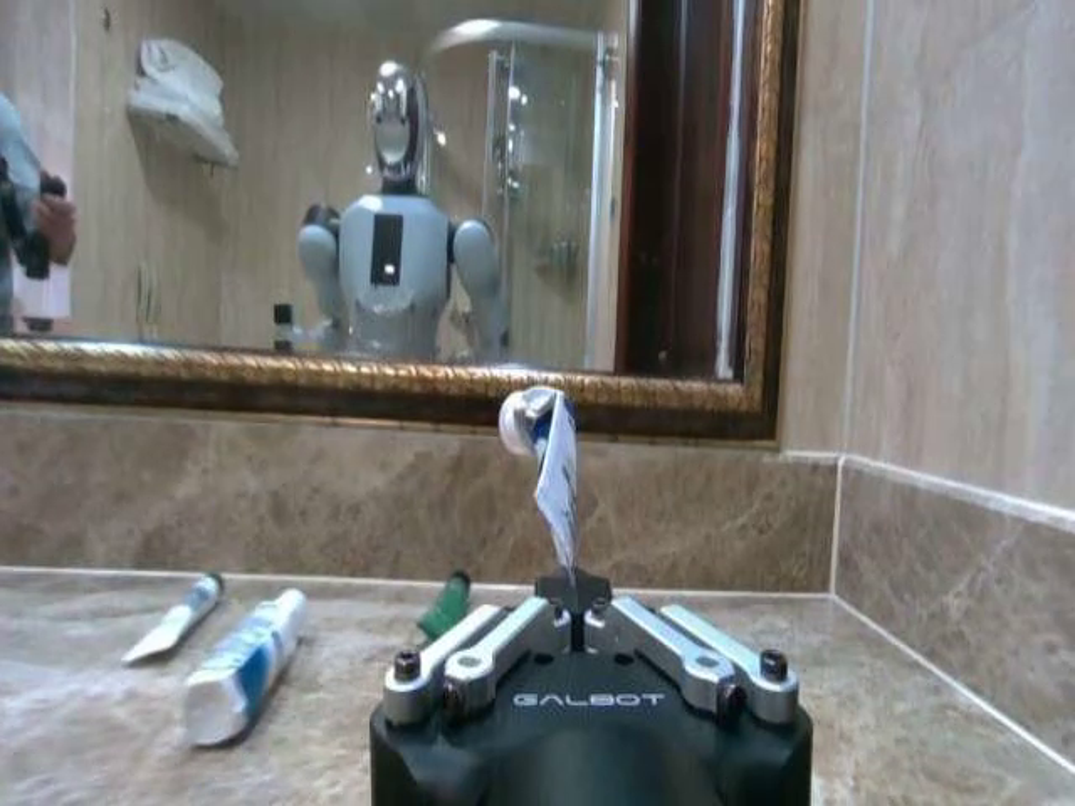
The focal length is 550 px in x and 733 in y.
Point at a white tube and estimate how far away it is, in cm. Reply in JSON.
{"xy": [229, 689], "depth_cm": 32.8}
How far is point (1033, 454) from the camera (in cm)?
41.3
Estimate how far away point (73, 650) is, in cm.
42.3
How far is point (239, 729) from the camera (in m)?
0.33
